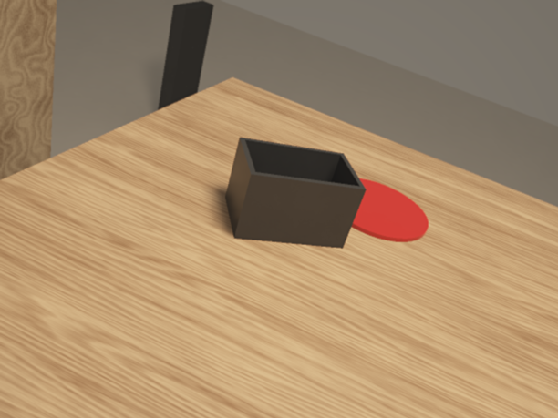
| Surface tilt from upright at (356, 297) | 90° |
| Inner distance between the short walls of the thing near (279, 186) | 0.077 m |
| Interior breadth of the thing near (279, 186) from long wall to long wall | 0.048 m |
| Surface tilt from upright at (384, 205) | 90° |
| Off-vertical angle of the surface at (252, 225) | 0° |
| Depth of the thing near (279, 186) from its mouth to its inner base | 0.049 m |
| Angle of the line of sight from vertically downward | 60° |
